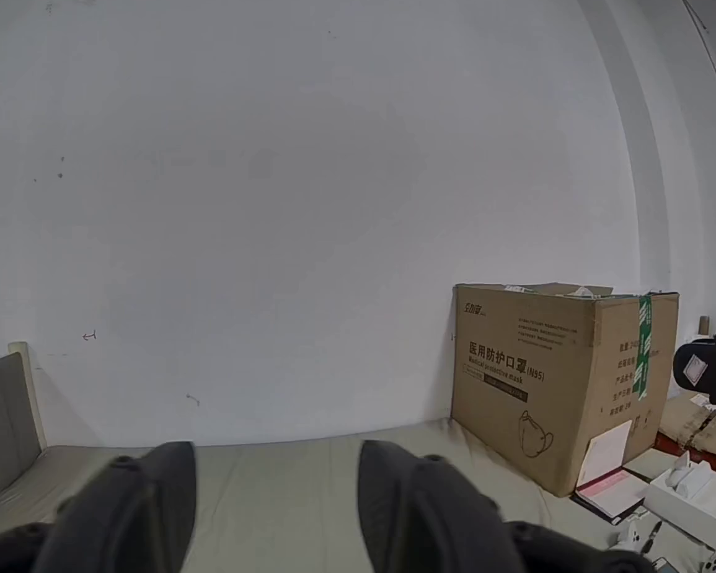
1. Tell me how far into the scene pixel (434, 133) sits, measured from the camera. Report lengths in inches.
48.5
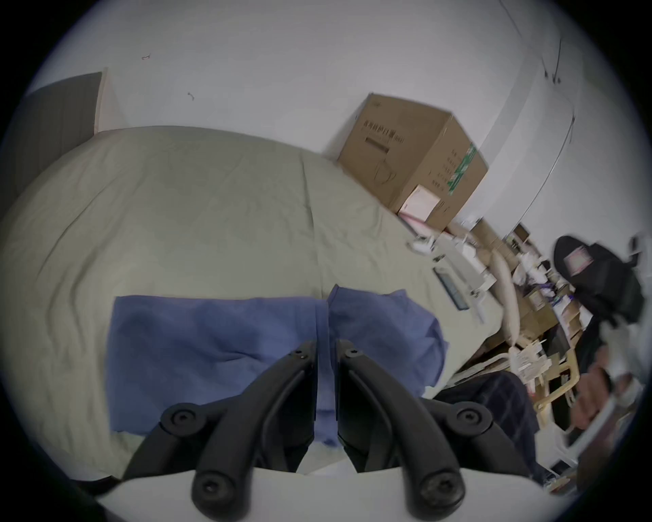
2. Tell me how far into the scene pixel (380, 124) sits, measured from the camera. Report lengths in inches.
31.8
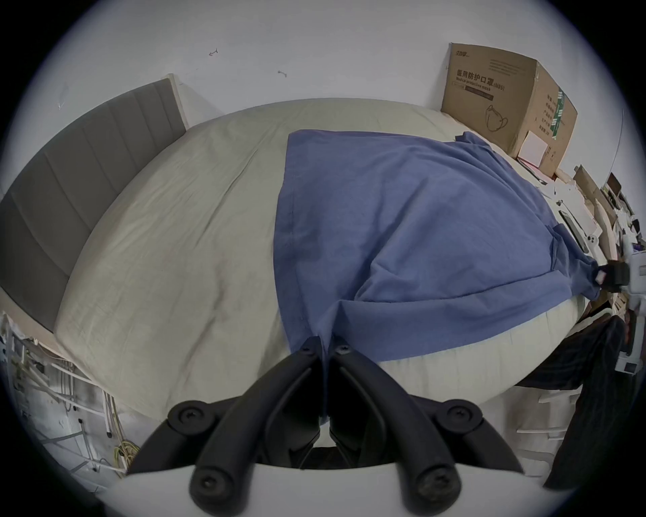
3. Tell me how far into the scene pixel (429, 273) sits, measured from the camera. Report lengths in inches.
6.7
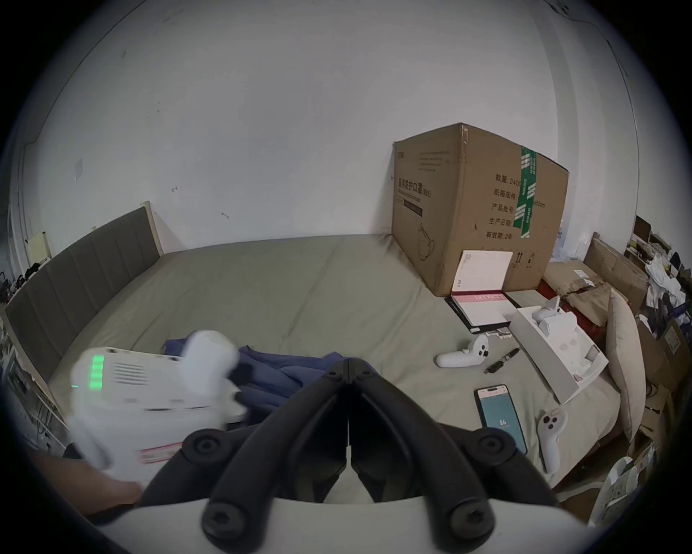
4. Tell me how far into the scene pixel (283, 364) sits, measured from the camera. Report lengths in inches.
14.7
